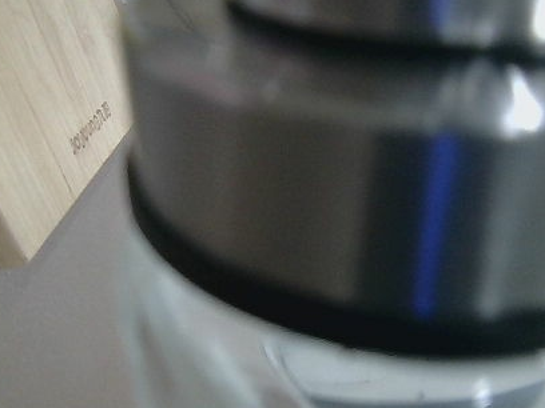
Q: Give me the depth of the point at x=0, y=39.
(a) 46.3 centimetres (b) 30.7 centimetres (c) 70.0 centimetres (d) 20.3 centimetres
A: b
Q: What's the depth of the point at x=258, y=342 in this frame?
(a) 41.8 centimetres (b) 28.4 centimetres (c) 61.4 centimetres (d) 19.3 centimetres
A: b
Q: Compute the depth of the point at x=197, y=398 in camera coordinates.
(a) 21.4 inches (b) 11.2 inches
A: b
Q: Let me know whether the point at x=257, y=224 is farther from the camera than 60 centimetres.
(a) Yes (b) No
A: b
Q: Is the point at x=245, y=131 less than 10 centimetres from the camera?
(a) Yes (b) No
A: b
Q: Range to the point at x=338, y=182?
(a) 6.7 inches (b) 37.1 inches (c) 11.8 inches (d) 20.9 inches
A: c
